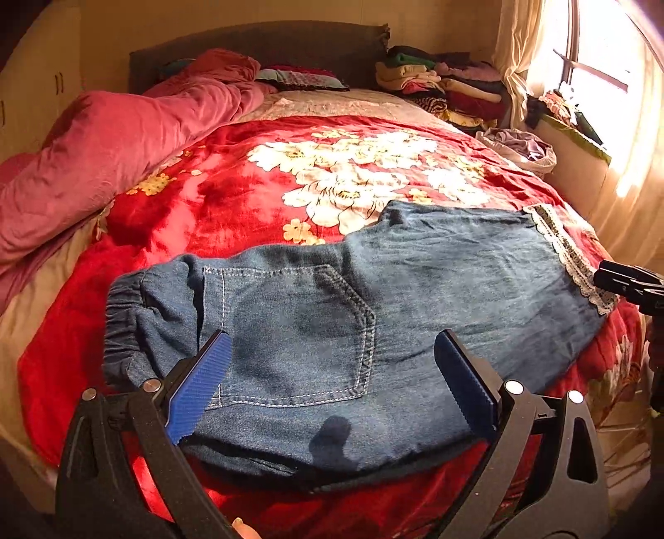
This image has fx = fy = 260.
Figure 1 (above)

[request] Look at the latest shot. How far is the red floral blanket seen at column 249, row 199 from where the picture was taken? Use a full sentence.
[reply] From where the picture was taken, the red floral blanket seen at column 249, row 199 is about 0.273 meters away.
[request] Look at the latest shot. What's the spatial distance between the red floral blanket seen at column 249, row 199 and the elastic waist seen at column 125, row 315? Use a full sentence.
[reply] Measured in 3D, the distance from the red floral blanket seen at column 249, row 199 to the elastic waist seen at column 125, row 315 is 0.193 meters.
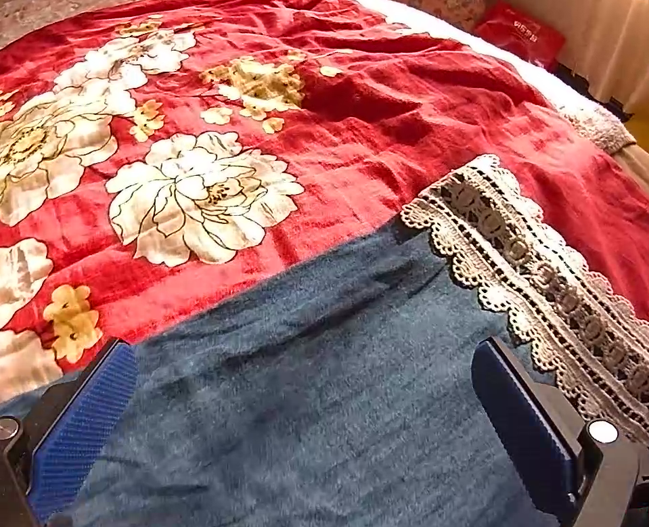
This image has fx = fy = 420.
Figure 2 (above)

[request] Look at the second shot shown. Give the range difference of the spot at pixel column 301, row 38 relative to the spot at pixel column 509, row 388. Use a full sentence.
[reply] The offset in depth of the spot at pixel column 301, row 38 relative to the spot at pixel column 509, row 388 is 0.275 meters.
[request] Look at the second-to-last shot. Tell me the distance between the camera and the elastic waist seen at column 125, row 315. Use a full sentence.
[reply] The estimated depth of the elastic waist seen at column 125, row 315 from the camera is 0.113 meters.
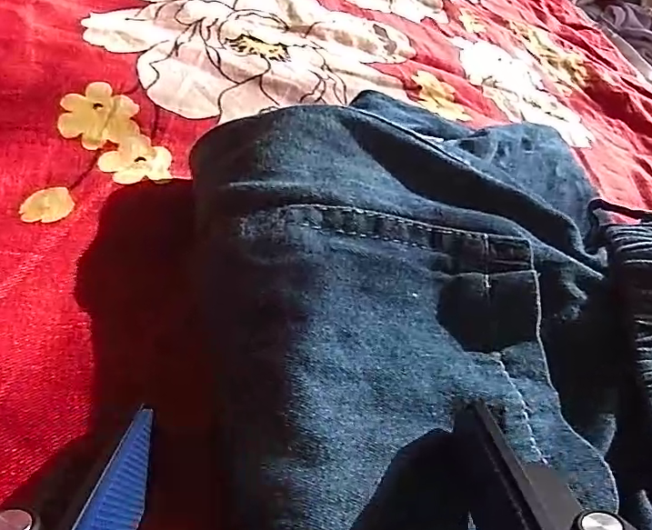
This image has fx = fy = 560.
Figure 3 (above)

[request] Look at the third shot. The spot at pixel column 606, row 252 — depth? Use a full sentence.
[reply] The estimated depth of the spot at pixel column 606, row 252 from the camera is 0.157 meters.
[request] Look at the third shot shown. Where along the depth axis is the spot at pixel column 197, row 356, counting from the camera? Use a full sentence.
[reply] Along the camera's viewing axis, the spot at pixel column 197, row 356 is 0.135 meters out.
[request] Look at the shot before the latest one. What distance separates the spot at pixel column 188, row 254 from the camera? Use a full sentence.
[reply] The camera is separated from the spot at pixel column 188, row 254 by 0.206 meters.
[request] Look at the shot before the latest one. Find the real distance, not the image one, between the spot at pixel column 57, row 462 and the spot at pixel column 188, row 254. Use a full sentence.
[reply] Taking depth into account, the spot at pixel column 57, row 462 and the spot at pixel column 188, row 254 are 0.150 meters apart.
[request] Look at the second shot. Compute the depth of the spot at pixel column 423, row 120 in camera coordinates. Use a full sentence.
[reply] The photo places the spot at pixel column 423, row 120 at a depth of 0.260 meters.
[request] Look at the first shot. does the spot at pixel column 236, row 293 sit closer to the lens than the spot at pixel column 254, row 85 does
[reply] Yes.
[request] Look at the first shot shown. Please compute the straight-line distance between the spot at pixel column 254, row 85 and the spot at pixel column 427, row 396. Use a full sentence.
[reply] Measured in 3D, the distance from the spot at pixel column 254, row 85 to the spot at pixel column 427, row 396 is 1.333 meters.
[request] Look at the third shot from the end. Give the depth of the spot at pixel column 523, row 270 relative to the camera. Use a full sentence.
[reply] The spot at pixel column 523, row 270 sits 0.215 meters from the camera.
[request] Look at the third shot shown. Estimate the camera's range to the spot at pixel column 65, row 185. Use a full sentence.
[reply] The estimated depth of the spot at pixel column 65, row 185 from the camera is 0.151 meters.
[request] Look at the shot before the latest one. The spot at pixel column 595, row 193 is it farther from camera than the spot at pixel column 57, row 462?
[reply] Yes.
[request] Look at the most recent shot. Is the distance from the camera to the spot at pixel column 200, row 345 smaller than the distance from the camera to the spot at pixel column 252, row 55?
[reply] Yes.
